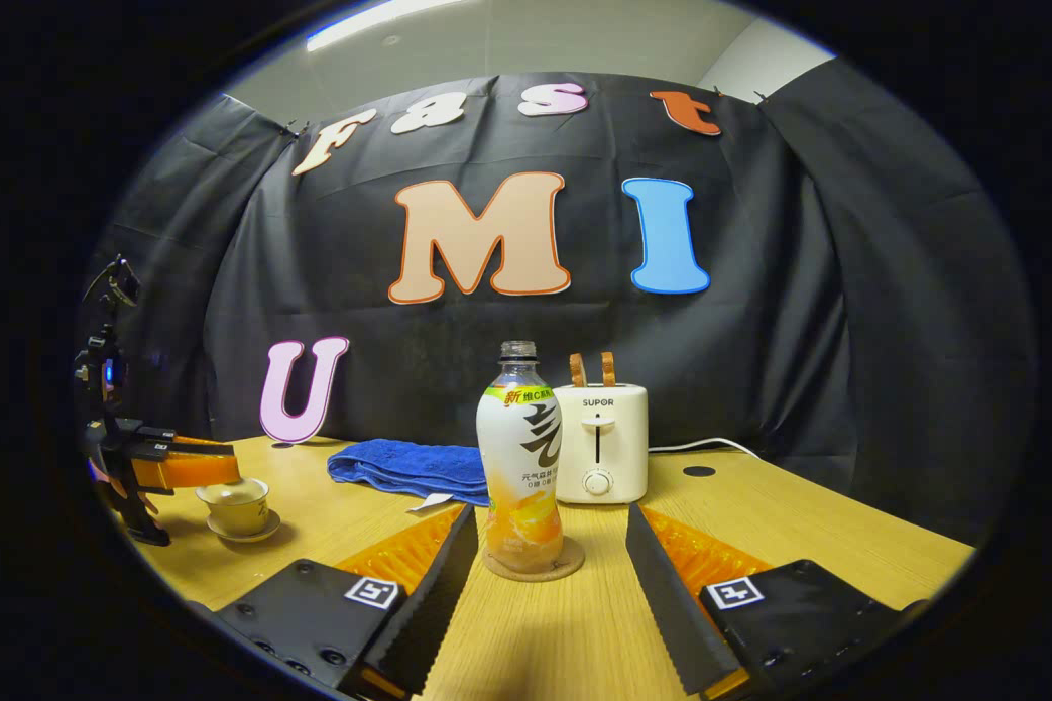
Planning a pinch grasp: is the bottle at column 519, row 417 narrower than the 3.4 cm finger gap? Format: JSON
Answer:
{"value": false}
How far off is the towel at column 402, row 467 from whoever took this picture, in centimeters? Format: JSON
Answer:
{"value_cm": 46.1}
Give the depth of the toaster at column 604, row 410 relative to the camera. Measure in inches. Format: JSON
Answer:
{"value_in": 14.9}
